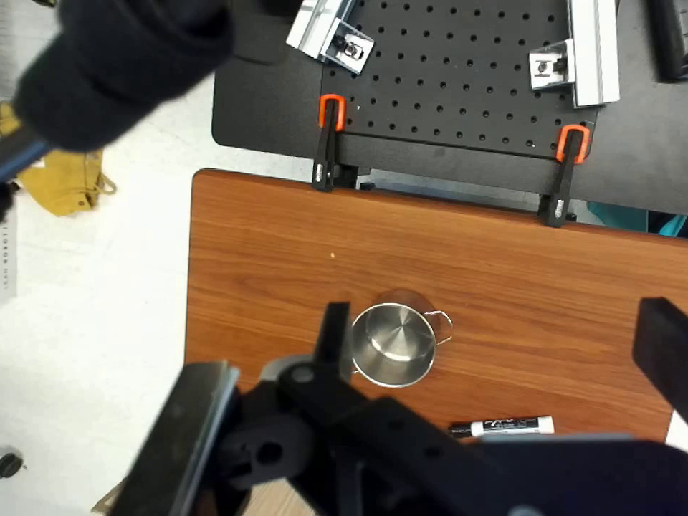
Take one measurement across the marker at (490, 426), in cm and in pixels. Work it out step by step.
Physical size: about 12.3 cm
Endpoints: (448, 429), (553, 424)
Apparent size = sqrt((553 - 448)^2 + (429 - 424)^2) = 105 px
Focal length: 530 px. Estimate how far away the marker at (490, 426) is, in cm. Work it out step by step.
Distance from the camera = focal length * physical size / apparent size = 530 * 12.3 / 105 = 62.1 cm
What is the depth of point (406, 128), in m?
0.574
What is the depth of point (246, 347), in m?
0.677
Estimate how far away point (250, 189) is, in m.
0.637
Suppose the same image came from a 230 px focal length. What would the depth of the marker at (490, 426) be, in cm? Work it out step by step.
Distance from the camera = focal length * physical size / apparent size = 230 * 12.3 / 105 = 26.9 cm
